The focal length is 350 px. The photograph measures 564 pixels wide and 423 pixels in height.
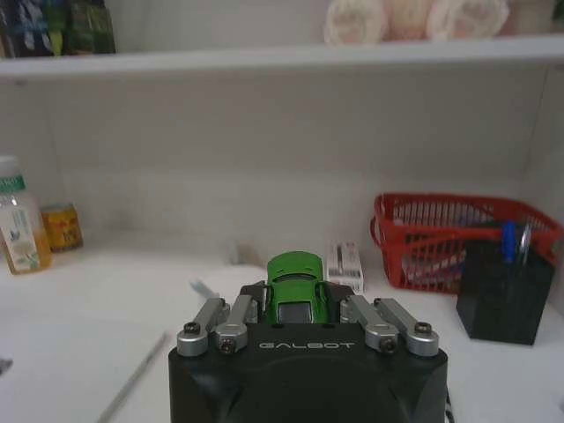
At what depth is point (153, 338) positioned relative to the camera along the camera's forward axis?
0.42m

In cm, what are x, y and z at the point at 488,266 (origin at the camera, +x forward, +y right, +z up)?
(39.2, 24.1, -6.1)

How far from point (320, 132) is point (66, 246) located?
1.776 feet

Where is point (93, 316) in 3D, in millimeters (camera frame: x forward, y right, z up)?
(486, -261, -147)

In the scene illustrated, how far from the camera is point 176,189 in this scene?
0.74 m

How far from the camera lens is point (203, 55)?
41.0 cm

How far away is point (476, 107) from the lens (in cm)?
57.5

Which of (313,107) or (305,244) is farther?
(305,244)

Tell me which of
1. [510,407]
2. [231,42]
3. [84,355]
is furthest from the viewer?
[231,42]

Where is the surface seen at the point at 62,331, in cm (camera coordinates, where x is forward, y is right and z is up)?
(43.8, -27.6, -15.2)

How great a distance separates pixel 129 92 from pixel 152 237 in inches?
11.93

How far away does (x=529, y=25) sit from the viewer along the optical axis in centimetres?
46.8

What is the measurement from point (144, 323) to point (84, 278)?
0.643 ft

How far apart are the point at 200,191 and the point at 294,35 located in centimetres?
35.4

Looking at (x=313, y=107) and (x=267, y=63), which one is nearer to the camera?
(x=267, y=63)

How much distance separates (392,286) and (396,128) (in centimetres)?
27.7

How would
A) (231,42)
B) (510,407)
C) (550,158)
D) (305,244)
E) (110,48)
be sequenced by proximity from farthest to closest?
(305,244) → (231,42) → (110,48) → (550,158) → (510,407)

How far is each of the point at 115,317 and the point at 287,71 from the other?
430 mm

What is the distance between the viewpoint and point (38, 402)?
339 mm

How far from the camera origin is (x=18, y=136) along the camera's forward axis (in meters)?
0.69

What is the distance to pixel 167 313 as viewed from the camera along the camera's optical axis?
19.30 inches

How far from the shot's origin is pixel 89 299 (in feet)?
1.73

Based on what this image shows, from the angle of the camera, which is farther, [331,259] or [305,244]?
[305,244]
